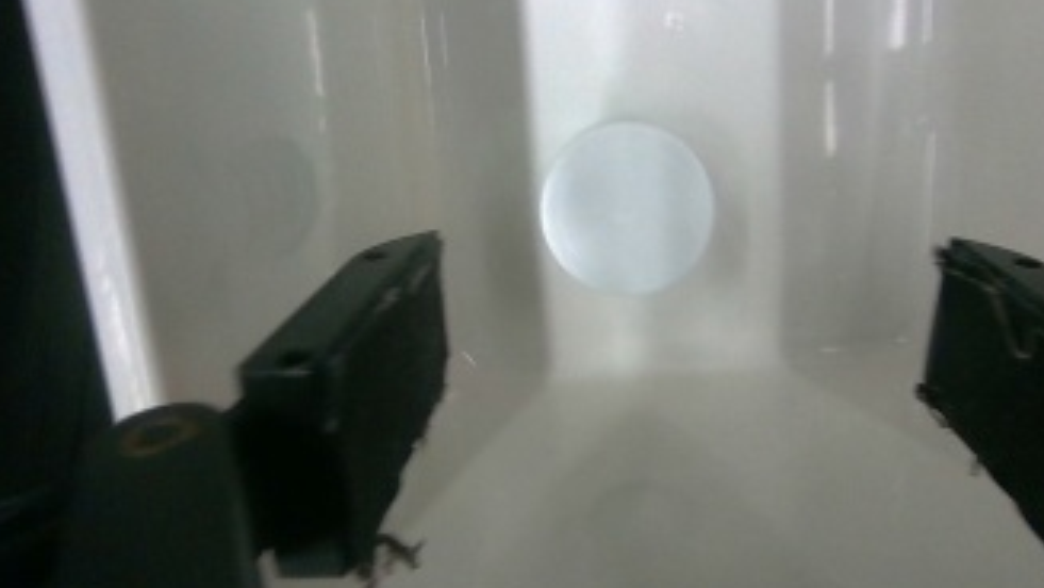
What's the actual width across the small round pale disc? Report lengths in meters. Digits only.
Answer:
0.054
What is the depth value of the small round pale disc? Report lengths in meters. Digits only.
Answer:
0.218
